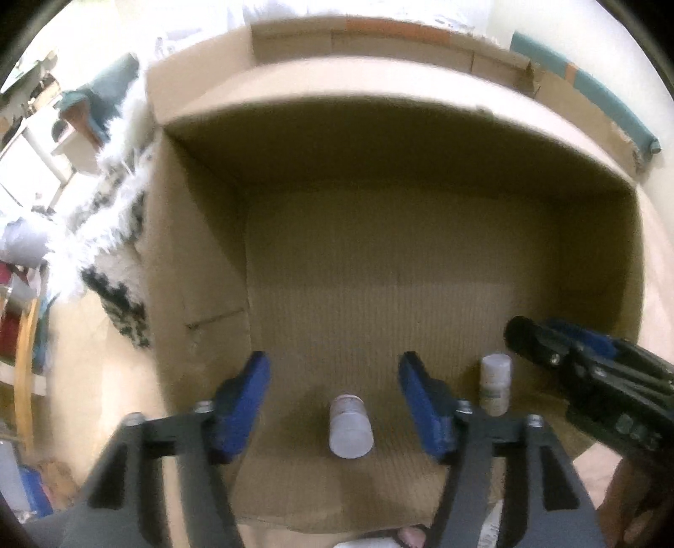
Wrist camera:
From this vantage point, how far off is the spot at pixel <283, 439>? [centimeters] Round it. 16 centimetres
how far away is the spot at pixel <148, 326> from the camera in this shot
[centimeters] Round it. 8 centimetres
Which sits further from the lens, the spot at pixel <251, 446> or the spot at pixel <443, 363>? the spot at pixel <443, 363>
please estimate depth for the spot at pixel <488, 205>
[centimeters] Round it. 17 centimetres
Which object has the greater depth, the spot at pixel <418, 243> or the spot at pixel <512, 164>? the spot at pixel <418, 243>
